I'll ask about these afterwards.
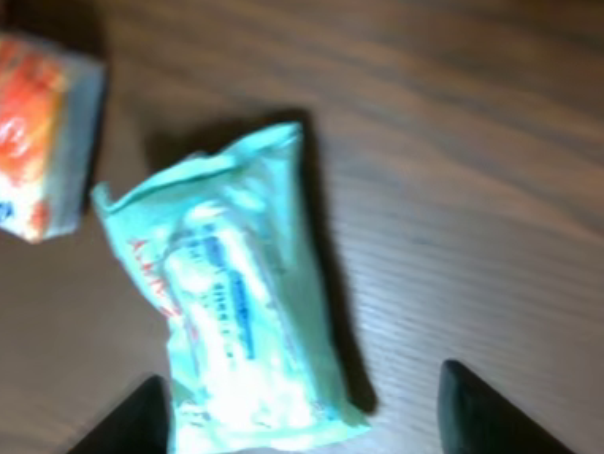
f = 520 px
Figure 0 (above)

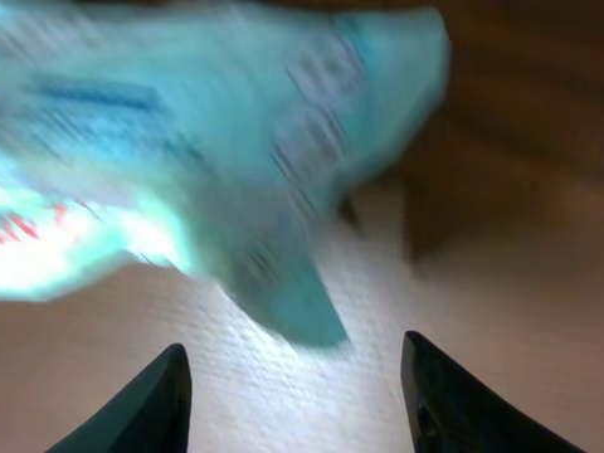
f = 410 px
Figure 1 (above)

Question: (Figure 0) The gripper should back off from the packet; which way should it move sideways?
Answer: right

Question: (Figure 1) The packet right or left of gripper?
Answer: left

